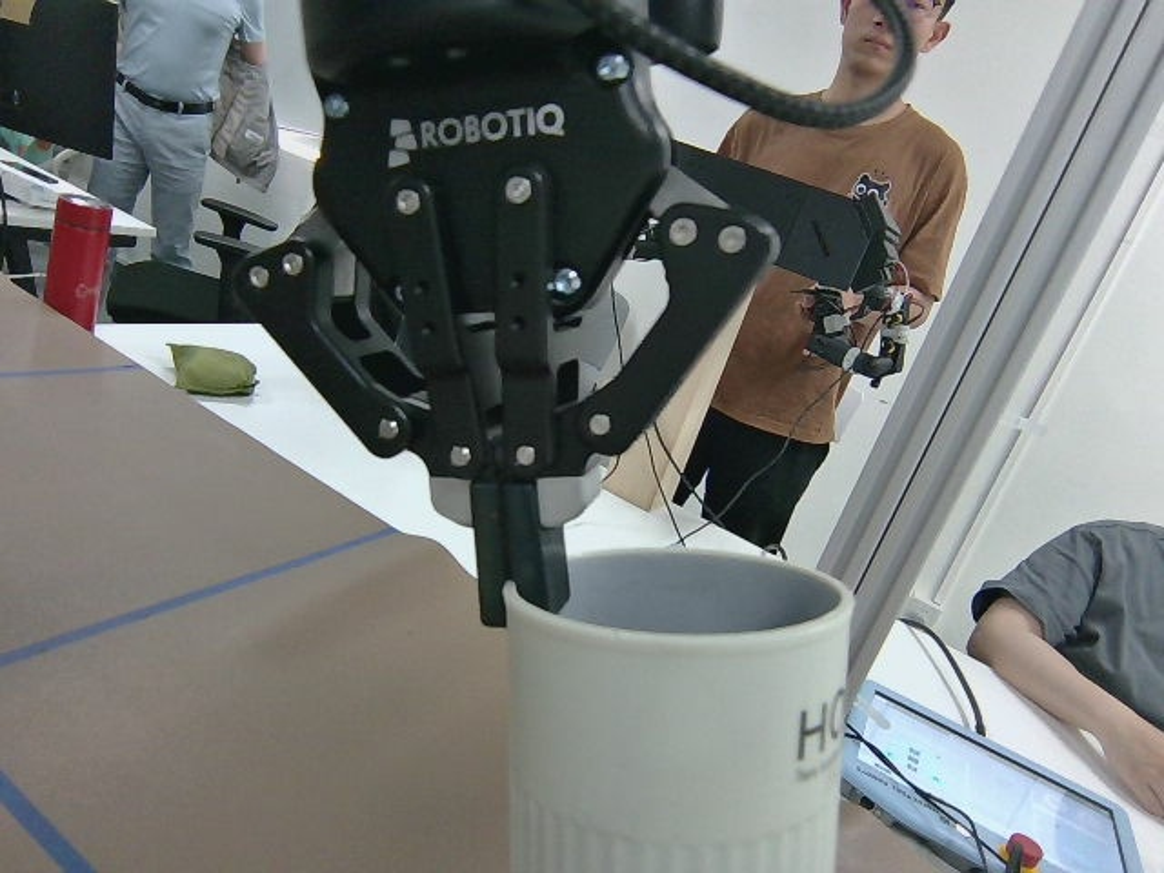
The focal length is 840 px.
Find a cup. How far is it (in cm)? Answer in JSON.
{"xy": [677, 708], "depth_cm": 15.4}
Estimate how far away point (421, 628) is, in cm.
67.1
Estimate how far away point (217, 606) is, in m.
0.617
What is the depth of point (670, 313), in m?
0.171
